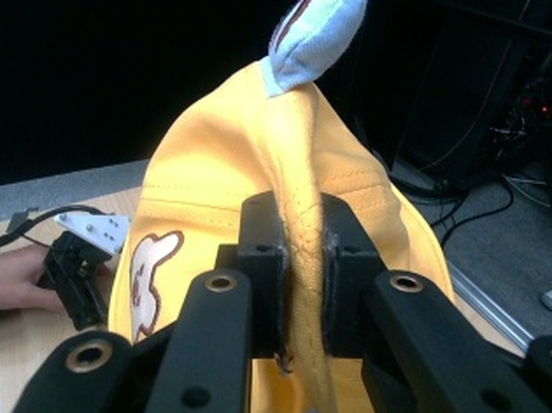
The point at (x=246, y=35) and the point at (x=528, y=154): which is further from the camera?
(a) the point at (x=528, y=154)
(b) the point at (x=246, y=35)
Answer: (a) the point at (x=528, y=154)
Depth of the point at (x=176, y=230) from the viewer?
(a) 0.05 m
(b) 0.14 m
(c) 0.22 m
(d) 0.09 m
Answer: (b) 0.14 m
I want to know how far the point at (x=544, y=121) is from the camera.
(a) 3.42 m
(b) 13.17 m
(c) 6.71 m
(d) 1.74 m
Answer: (d) 1.74 m
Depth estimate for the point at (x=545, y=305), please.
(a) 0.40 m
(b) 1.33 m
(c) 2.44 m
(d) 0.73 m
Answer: (b) 1.33 m
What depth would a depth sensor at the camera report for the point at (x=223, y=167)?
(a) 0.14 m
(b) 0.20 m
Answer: (a) 0.14 m
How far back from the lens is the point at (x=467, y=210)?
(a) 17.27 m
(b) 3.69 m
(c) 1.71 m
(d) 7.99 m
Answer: (c) 1.71 m
